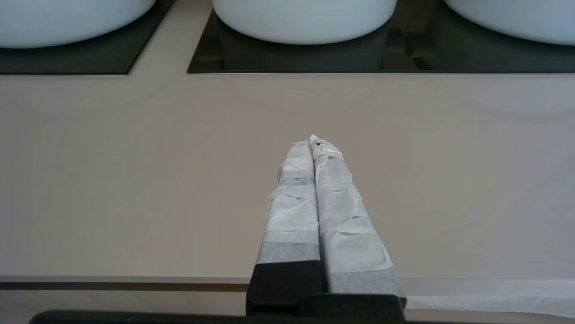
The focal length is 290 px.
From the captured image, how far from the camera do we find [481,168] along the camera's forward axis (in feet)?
0.862

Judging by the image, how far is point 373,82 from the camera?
344mm

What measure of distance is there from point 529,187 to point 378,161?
12.9cm

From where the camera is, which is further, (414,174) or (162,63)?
(162,63)

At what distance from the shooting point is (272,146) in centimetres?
28.5

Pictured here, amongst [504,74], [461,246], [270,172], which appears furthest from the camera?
[504,74]

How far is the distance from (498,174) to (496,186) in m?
0.016

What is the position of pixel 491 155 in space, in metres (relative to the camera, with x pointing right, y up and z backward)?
(0.191, 0.008, -0.271)

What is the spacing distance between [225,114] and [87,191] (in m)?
0.149

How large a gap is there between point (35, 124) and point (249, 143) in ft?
0.795

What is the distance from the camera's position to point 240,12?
0.401 m

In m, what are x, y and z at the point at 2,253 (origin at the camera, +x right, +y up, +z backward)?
(-0.223, -0.070, -0.223)

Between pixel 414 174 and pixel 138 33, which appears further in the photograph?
pixel 138 33

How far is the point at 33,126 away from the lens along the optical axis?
1.024 feet

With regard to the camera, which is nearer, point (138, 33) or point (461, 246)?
point (461, 246)

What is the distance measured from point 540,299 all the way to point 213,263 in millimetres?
229

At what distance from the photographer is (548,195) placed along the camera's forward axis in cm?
24.2

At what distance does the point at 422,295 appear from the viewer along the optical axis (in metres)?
0.197

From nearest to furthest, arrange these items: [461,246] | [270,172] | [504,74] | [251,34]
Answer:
[461,246], [270,172], [504,74], [251,34]

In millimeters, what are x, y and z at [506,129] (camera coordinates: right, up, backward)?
(221, 34, -290)

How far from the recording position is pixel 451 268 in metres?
0.209

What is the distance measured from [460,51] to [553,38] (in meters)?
0.116

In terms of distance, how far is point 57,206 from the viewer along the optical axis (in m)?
0.249
